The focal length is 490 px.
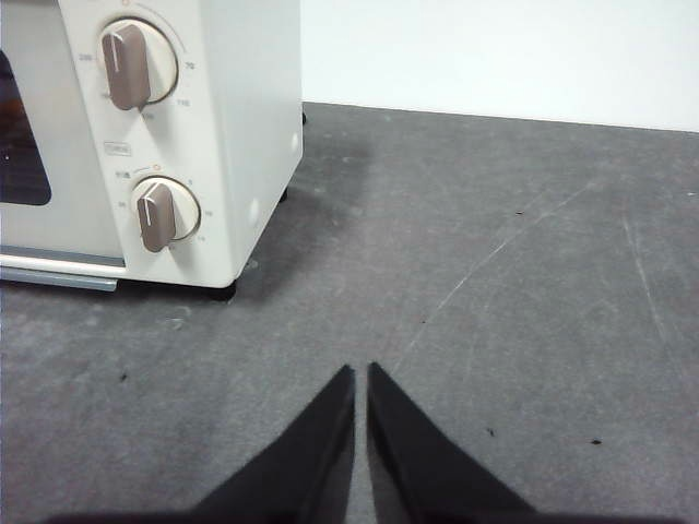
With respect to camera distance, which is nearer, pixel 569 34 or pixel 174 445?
pixel 174 445

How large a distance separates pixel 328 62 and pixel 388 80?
3.30 inches

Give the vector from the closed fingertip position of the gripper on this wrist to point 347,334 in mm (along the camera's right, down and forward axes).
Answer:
(-7, 16, 182)

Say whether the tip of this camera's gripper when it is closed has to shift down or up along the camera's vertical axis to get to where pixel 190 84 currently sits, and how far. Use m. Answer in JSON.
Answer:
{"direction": "up", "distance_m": 0.110}

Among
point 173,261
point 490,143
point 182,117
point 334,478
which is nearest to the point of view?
point 334,478

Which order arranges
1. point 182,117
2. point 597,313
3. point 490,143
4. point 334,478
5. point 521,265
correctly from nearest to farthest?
point 334,478, point 182,117, point 597,313, point 521,265, point 490,143

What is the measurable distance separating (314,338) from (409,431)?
21.8 cm

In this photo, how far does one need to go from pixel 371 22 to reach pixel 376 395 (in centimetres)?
62.2

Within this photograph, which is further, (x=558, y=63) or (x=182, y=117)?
(x=558, y=63)

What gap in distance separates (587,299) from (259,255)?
239 millimetres

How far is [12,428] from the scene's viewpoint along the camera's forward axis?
0.774ft

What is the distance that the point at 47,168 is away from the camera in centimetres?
26.2

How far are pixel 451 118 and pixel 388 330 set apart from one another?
448 millimetres

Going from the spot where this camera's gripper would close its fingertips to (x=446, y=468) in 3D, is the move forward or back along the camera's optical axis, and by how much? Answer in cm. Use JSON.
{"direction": "back", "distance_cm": 4.9}

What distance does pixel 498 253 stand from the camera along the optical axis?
393 mm

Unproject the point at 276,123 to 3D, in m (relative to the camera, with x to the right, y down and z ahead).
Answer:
(-0.058, -0.098, 0.352)

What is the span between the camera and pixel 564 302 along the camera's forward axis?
0.34 metres

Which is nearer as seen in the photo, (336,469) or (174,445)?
(336,469)

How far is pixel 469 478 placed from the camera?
0.07 m

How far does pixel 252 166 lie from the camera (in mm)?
302

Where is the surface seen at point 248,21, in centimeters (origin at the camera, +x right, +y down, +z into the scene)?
(-5.9, -13.0, 26.8)

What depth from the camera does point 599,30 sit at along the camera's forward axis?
60.2 centimetres

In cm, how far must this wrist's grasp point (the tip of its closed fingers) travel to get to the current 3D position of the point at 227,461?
13.8

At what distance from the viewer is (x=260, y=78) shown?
30.0 centimetres

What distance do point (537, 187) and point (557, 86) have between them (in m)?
0.23

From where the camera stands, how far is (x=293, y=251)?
37.9 centimetres

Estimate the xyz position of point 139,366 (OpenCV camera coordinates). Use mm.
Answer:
(-121, 59, 274)
